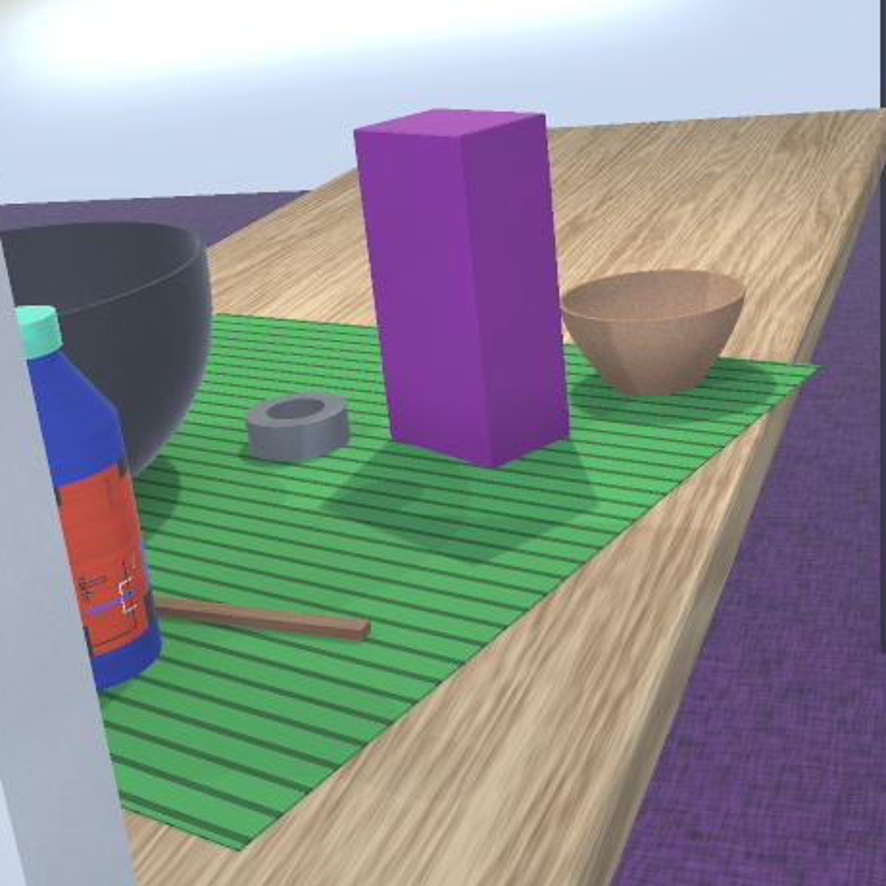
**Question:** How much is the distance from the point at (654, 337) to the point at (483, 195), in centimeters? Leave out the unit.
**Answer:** 13.5

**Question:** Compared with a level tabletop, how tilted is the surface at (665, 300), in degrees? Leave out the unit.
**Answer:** 67

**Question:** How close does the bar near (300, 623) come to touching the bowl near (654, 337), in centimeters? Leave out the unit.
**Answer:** 25.9

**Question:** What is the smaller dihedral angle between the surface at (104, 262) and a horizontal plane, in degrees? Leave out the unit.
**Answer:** 86

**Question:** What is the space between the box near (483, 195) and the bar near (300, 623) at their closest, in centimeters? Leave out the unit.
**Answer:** 16.7

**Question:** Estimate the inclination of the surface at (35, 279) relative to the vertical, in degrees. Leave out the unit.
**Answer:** 6

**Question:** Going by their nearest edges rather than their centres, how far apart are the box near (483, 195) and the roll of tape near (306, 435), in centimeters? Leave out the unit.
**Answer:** 2.3

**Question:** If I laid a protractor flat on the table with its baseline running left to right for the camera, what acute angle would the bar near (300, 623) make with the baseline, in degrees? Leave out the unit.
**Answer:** 23

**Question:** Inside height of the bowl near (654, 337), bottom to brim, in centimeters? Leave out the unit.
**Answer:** 4.8

